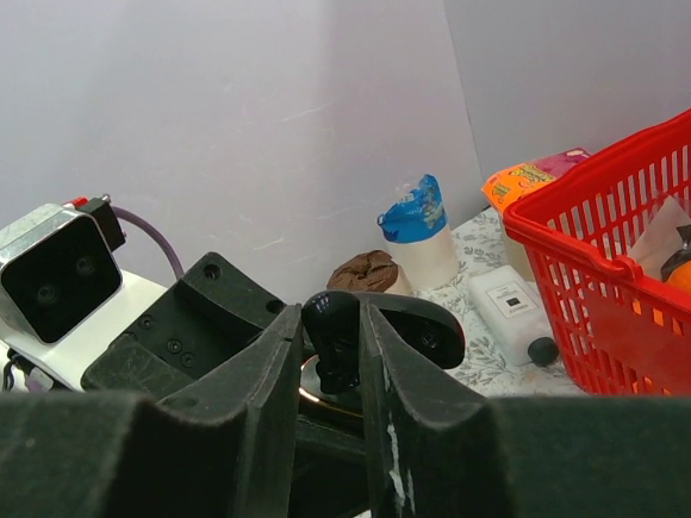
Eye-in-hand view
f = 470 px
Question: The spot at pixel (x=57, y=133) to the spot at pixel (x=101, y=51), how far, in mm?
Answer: 131 millimetres.

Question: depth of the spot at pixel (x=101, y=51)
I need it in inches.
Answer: 25.0 inches.

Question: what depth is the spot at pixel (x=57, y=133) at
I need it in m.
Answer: 0.643 metres.

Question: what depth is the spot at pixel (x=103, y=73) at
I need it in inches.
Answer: 25.4 inches.

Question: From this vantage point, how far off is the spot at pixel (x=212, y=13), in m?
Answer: 0.683 metres.

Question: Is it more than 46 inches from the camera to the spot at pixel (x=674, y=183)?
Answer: No.

